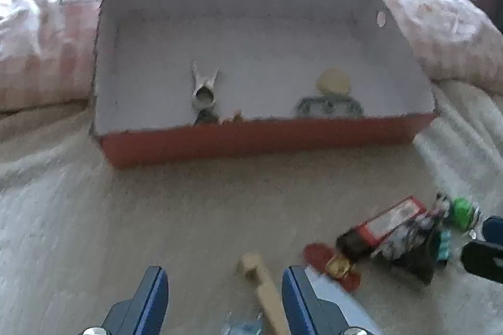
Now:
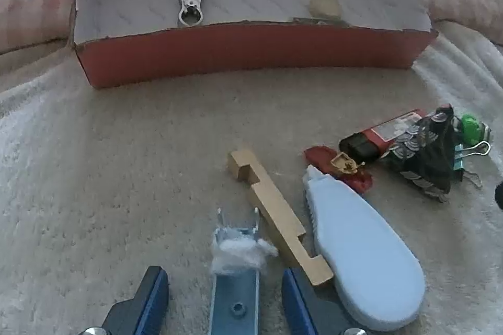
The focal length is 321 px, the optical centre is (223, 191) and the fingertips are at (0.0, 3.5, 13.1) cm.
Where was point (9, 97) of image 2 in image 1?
[30, 166]
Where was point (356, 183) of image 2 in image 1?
[347, 282]
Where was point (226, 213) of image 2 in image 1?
[234, 314]
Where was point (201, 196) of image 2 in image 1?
[212, 295]
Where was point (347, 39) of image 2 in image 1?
[351, 128]
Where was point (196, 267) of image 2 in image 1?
out of view
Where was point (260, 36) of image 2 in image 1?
[269, 130]
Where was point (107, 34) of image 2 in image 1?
[125, 121]
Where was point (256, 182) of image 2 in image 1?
[261, 285]
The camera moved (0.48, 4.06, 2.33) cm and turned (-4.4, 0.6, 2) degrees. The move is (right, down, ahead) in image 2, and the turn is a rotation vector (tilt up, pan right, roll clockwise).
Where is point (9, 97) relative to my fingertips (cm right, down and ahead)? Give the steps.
Same point in image 1: (30, 166)
Lens distortion: too large to triangulate
Depth ≈ 19.9 cm
Right of the camera ≈ -16.4 cm
Down from the camera ≈ -7.2 cm
From the fingertips = (right, down, depth) - fingertips = (-16.4, -7.2, 19.9) - (0.0, 3.5, 13.1) = (-16.4, -10.7, 6.8) cm
Is that point where the fingertips would close? no
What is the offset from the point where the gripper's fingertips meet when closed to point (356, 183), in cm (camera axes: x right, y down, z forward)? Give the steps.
Same point in image 1: (347, 282)
Lens distortion: too large to triangulate
Depth ≈ 14.6 cm
Right of the camera ≈ 6.5 cm
Down from the camera ≈ -0.4 cm
From the fingertips = (right, down, depth) - fingertips = (6.5, -0.4, 14.6) - (0.0, 3.5, 13.1) = (6.5, -3.9, 1.5) cm
Is that point where the fingertips would close? no
